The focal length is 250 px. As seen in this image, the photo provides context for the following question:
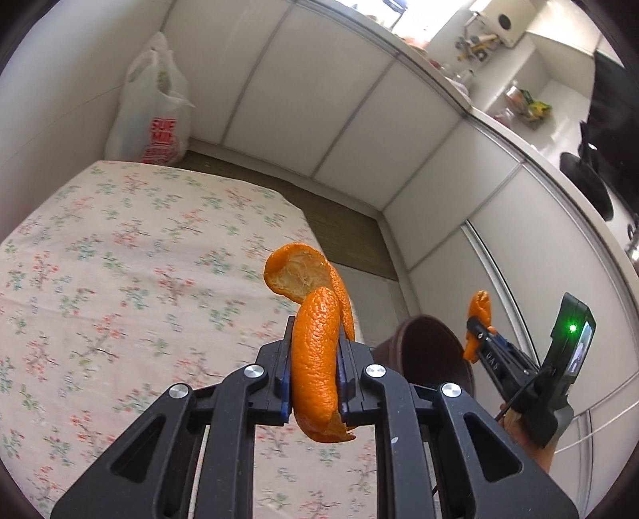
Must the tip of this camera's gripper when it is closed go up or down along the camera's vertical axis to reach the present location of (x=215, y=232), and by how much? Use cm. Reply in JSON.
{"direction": "up", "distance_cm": 8.5}

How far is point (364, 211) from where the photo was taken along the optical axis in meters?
1.196

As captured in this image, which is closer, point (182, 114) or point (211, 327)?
point (211, 327)

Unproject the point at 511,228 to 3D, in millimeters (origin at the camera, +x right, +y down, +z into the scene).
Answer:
(601, -108, 571)

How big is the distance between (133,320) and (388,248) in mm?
1096

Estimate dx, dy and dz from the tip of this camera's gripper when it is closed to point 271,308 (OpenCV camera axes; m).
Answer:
(-0.060, 0.025, 0.201)

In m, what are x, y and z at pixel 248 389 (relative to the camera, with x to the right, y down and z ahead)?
(-0.020, 0.038, 0.066)

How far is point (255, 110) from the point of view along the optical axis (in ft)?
2.450

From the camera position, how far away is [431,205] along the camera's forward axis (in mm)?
901

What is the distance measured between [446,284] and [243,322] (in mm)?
717

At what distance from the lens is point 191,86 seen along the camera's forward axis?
0.615 m

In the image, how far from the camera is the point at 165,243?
299 mm

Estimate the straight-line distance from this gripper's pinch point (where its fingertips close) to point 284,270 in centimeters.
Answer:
3.5

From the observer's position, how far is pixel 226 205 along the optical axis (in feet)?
1.337

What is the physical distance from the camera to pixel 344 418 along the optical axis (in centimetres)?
6.2

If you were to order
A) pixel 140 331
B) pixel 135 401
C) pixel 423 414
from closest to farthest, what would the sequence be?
pixel 423 414 → pixel 135 401 → pixel 140 331

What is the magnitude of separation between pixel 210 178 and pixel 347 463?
1.711 feet

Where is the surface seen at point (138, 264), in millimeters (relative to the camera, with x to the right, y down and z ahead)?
(-229, 1, 259)

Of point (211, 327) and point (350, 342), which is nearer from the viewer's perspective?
point (350, 342)

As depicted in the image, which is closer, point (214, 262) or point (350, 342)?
point (350, 342)

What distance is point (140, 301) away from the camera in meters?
0.237

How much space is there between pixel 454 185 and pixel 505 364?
85.9cm

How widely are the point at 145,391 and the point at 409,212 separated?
1080mm

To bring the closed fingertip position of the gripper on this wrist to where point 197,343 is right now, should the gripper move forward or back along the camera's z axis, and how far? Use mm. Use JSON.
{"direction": "forward", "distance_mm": 119}

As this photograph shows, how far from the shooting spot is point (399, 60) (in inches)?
24.23

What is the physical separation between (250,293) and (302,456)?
223 mm

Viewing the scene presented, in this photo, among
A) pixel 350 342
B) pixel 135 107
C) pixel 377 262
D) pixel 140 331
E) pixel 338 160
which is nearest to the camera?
pixel 350 342
